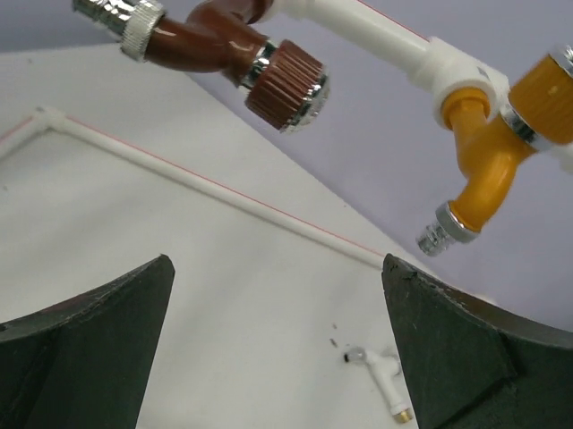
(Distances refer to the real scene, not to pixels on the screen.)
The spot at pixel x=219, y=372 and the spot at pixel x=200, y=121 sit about 51.2 centimetres from each other.
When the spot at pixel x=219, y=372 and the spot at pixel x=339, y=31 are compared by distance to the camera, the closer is the spot at pixel x=339, y=31.
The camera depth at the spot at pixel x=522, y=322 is 8.3 centimetres.
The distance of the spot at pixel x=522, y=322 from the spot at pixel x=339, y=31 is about 21.3 centimetres.
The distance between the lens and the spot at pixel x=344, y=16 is 22.5 centimetres.
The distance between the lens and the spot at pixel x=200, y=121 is 74.1 centimetres.
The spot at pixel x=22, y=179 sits 48.6 centimetres from the camera.
